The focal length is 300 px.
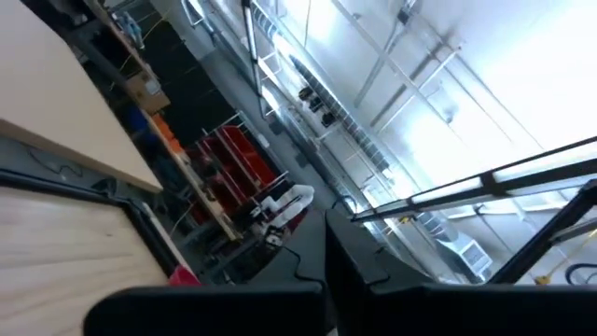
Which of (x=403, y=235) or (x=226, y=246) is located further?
(x=403, y=235)

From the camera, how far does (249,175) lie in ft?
12.933

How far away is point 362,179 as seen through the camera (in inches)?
167.63

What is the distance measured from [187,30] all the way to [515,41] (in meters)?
4.191

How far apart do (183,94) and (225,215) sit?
2004mm

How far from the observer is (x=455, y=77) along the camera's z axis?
2.154m

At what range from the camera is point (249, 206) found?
3.524 m

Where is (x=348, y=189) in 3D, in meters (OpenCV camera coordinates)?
(0.690, 0.261, 4.370)

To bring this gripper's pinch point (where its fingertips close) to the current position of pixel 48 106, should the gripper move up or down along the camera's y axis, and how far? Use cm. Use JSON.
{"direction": "up", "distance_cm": 15.0}

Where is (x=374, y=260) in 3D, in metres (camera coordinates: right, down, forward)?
(0.016, 0.020, 0.067)

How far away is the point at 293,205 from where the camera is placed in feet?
8.423

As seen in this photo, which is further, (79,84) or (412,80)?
(412,80)

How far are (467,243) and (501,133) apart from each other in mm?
1497

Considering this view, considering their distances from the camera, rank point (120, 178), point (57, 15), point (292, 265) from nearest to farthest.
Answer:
point (292, 265) → point (120, 178) → point (57, 15)

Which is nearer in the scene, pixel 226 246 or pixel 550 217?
pixel 550 217

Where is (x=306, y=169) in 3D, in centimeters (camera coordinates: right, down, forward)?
(8.6, -2.2, 446.8)

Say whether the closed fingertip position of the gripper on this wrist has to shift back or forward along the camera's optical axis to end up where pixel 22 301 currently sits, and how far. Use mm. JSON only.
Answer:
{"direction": "forward", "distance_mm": 223}

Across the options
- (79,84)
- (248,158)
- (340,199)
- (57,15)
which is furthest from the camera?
(340,199)

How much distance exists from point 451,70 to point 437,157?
1.014 meters

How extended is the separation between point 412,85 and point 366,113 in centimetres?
121.9

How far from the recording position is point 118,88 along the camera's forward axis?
115.31 inches

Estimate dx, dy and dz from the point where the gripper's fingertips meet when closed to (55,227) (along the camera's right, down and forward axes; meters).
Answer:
(-0.386, 0.067, 0.349)

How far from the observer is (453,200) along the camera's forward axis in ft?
7.228

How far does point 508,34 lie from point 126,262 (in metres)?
2.121

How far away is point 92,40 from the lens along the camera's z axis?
2.895m

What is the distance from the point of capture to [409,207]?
9.544 ft

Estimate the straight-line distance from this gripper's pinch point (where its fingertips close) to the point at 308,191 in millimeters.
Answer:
2456
